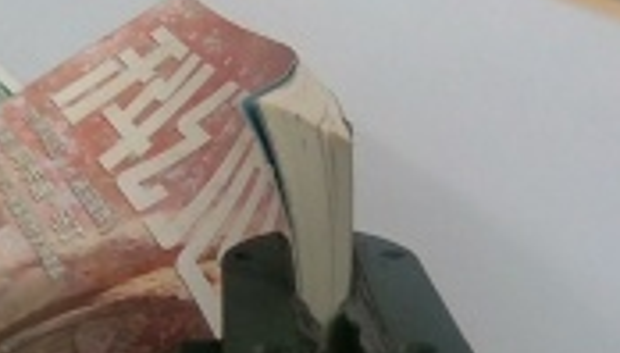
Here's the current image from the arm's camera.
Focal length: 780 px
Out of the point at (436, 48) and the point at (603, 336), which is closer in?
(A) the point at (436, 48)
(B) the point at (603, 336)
B
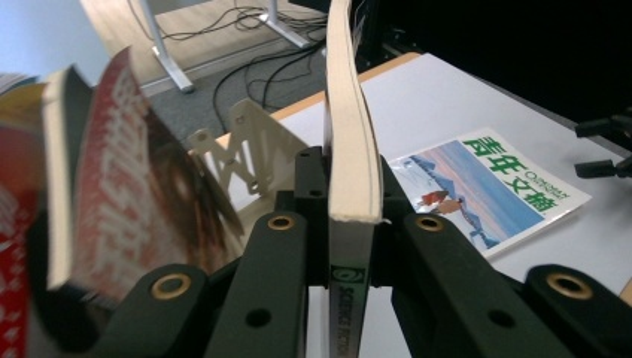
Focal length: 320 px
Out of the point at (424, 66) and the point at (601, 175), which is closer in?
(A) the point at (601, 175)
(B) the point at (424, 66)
A
